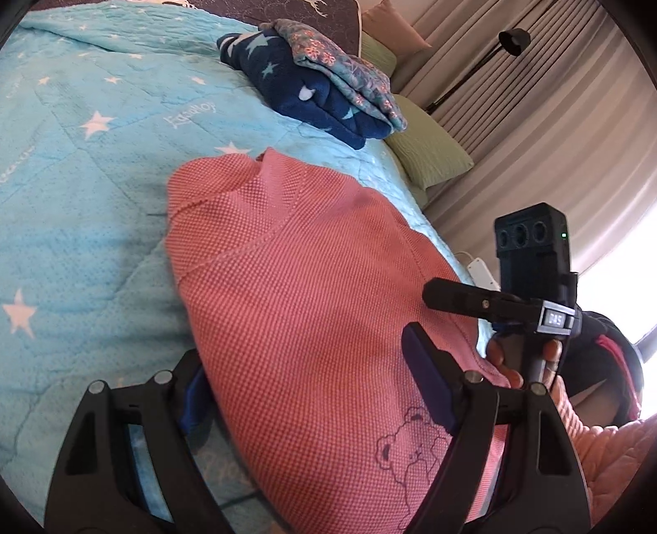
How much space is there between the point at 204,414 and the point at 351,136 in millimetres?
375

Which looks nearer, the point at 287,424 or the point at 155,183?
the point at 287,424

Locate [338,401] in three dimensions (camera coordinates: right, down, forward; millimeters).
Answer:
(4, 48, 82)

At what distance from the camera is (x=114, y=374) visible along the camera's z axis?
0.202ft

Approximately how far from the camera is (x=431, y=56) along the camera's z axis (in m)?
0.933

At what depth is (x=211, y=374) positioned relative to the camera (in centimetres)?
7.4

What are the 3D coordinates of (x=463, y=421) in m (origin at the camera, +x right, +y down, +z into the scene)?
(0.039, 0.044, 0.055)

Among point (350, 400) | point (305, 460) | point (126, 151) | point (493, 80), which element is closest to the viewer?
point (305, 460)

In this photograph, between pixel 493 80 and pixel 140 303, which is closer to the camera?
pixel 140 303

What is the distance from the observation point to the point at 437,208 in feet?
3.722

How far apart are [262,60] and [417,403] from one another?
0.385 m

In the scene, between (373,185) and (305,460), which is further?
(373,185)

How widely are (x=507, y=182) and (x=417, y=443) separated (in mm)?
1185

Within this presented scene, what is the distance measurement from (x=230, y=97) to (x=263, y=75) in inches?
2.71

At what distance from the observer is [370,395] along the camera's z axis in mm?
90

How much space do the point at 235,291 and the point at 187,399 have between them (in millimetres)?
41

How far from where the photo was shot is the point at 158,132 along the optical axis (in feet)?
0.434

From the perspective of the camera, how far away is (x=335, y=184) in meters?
0.150

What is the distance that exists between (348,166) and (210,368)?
0.261 m

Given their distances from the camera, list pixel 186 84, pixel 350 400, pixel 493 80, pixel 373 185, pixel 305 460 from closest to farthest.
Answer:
pixel 305 460
pixel 350 400
pixel 186 84
pixel 373 185
pixel 493 80

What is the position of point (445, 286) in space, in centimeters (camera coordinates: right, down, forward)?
(6.8, 1.1, 13.5)

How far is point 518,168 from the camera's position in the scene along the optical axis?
82.4 cm

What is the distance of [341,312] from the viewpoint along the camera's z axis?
10.8cm
